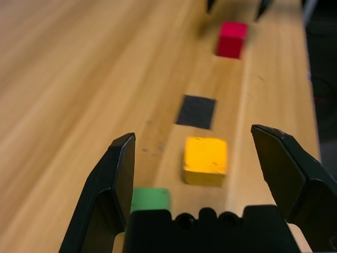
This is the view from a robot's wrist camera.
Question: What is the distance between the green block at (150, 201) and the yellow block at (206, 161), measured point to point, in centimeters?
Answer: 6.5 centimeters

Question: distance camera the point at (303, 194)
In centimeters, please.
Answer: 7.7 centimeters

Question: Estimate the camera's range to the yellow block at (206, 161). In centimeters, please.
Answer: 20.6 centimeters

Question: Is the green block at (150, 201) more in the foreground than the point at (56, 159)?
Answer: yep

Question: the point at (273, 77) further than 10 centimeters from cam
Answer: yep

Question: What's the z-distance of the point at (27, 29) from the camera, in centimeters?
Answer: 45.6 centimeters

